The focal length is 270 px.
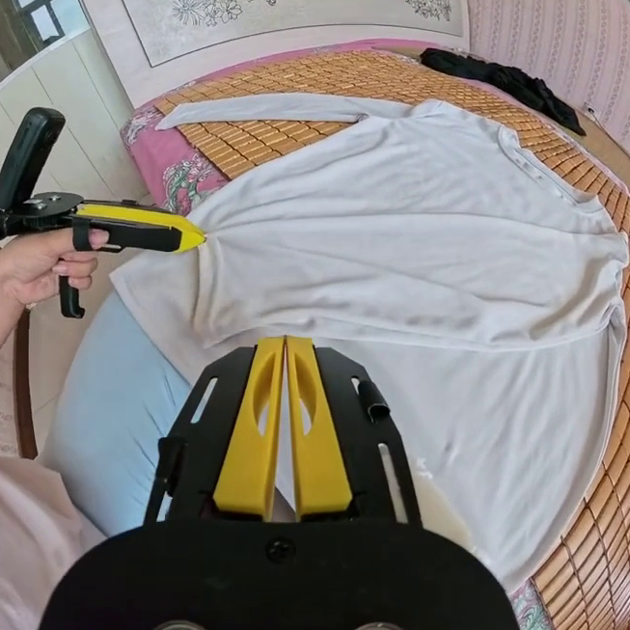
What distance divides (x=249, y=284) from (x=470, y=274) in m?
0.212

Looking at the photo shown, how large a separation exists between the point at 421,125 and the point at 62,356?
155.9 cm

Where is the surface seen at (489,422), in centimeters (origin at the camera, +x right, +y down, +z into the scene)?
(13.9, 7.9, 17.9)

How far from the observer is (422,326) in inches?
8.46

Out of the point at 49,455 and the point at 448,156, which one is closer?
the point at 49,455

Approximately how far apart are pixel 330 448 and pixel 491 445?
18.0cm

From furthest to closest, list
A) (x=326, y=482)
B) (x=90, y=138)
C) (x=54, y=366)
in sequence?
(x=54, y=366) → (x=90, y=138) → (x=326, y=482)

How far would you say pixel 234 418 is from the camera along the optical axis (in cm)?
7.5

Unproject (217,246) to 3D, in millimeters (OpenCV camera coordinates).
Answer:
(-97, -70, 257)

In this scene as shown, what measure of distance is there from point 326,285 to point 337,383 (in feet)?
0.492

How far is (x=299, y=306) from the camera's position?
0.732 feet

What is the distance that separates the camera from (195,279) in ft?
0.770

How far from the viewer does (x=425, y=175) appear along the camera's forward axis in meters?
0.330

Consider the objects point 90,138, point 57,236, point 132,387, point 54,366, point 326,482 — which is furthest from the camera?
point 54,366

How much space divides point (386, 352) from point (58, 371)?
142.6 cm

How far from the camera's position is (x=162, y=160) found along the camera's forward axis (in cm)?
40.0

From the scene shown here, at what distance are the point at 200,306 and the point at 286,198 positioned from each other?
0.541 ft

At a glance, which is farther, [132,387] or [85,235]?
[132,387]

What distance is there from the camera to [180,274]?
23.6 cm

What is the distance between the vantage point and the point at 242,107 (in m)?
0.455

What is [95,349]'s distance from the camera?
0.200 m

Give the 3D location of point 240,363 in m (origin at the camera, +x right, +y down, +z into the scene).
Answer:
(-0.028, 0.018, 0.097)

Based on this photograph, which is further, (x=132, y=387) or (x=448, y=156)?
(x=448, y=156)
